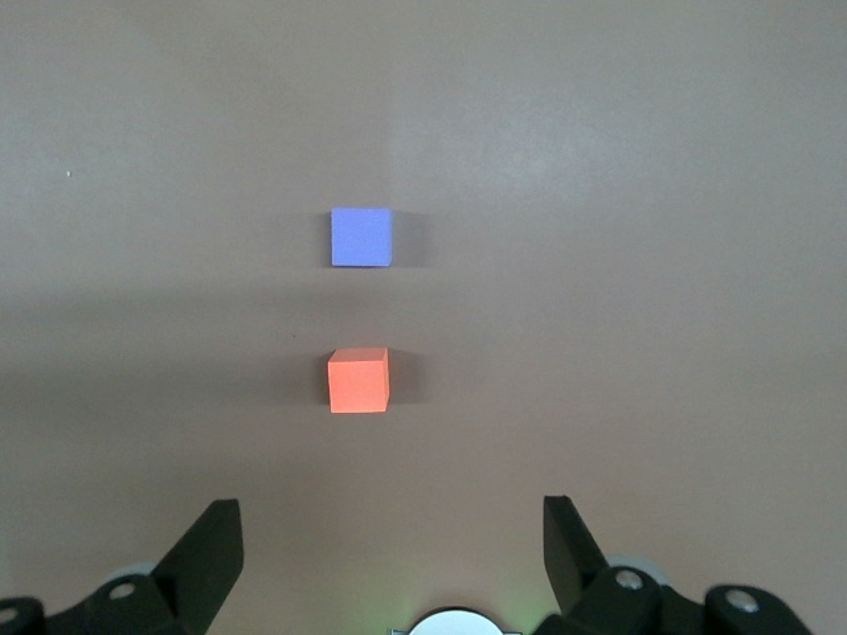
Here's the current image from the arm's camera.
When a scanner sweeps this picture from top to bottom, does it reach the orange block near (359, 381) earlier than the purple block near (361, 237)?
Answer: no
From the camera's perspective, if the gripper moves sideways to knock the orange block near (359, 381) aside, is the gripper side closest to the orange block near (359, 381) its left or right?
Answer: left
A horizontal line sweeps down the photo from the top edge. Which of the purple block near (361, 237) or the orange block near (359, 381) does it touch first?
Answer: the purple block
